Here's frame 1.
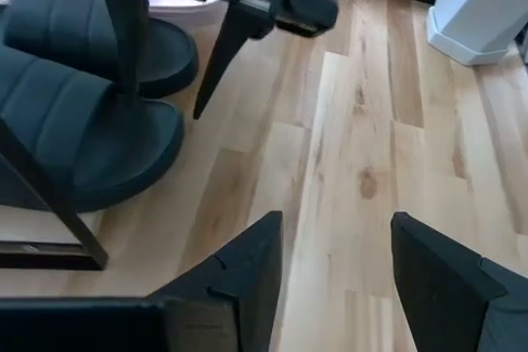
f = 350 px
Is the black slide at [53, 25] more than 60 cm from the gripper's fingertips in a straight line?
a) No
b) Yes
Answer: a
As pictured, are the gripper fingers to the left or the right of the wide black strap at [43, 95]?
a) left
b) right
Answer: b
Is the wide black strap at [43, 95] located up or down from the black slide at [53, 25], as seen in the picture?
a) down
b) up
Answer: a
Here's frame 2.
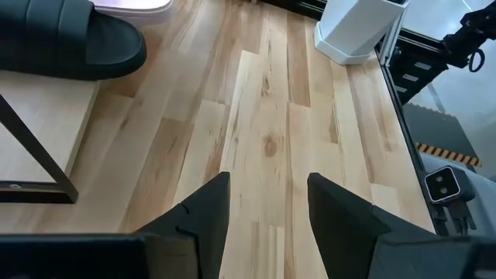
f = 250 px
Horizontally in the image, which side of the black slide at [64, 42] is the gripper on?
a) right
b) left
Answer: a
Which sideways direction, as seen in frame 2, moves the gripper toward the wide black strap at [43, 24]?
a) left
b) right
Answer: a
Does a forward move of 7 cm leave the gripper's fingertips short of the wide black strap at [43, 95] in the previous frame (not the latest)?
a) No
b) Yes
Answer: b
